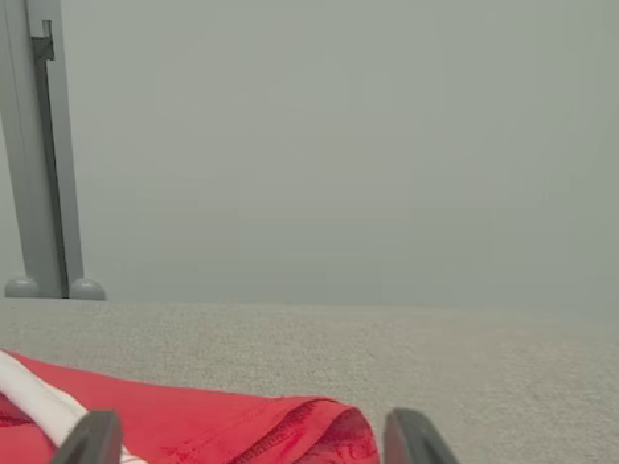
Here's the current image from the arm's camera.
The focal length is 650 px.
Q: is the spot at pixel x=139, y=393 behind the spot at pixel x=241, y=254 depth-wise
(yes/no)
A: No.
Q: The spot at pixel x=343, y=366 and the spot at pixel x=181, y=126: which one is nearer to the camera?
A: The spot at pixel x=343, y=366.
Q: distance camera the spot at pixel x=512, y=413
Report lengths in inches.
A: 12.6 inches.
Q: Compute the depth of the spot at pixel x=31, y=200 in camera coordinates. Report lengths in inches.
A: 27.1 inches.
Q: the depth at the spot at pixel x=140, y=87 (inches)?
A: 26.2 inches.
